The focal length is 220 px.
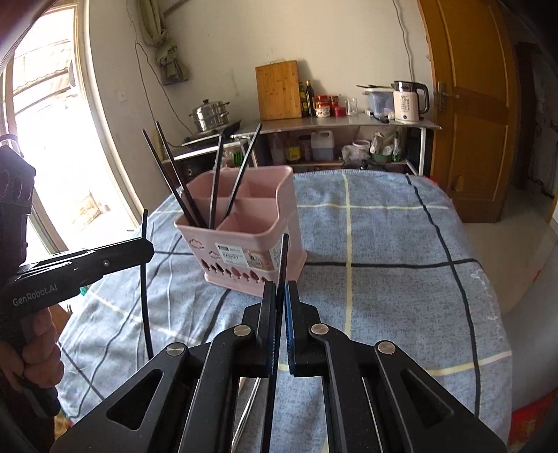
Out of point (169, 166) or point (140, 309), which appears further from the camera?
point (169, 166)

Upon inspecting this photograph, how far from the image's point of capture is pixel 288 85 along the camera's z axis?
1.20 m

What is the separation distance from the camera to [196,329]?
9.77 inches

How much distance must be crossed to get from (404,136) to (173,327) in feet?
5.26

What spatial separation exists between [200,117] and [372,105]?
3.631 ft

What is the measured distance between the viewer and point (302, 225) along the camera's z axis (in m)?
0.38

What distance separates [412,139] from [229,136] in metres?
1.22

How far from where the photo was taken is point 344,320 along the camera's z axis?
0.22m

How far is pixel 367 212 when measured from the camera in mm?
374

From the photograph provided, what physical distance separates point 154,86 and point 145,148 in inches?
20.14

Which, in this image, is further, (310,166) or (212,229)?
(310,166)

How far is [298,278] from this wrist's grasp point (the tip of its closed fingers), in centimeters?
16.1

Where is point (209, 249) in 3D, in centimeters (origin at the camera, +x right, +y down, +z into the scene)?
(-8.5, 1.9, 25.9)

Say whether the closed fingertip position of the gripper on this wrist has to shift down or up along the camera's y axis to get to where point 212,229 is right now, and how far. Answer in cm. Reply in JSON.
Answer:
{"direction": "up", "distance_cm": 4.1}

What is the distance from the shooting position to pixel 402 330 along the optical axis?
0.622 feet

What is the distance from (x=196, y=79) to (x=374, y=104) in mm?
1342

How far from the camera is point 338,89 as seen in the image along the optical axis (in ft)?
3.87

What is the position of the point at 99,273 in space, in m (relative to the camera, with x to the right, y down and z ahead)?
(-0.113, 0.025, 0.100)

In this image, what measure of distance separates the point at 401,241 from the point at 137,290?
17.93 inches

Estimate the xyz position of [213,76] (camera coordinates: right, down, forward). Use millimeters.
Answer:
(-491, -1217, 1276)

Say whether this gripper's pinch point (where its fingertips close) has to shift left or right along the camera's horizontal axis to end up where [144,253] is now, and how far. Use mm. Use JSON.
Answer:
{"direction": "left", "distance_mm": 96}

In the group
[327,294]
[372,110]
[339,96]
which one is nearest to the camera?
[327,294]

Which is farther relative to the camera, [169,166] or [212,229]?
[169,166]

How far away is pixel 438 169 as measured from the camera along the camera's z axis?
1.02 meters

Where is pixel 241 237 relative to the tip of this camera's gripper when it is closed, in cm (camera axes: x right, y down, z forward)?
(-3.7, -3.3, 8.5)

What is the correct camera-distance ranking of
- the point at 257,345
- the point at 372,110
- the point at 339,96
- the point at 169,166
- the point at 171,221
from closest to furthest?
the point at 257,345 < the point at 171,221 < the point at 372,110 < the point at 339,96 < the point at 169,166

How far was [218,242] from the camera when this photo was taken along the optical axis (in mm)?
238
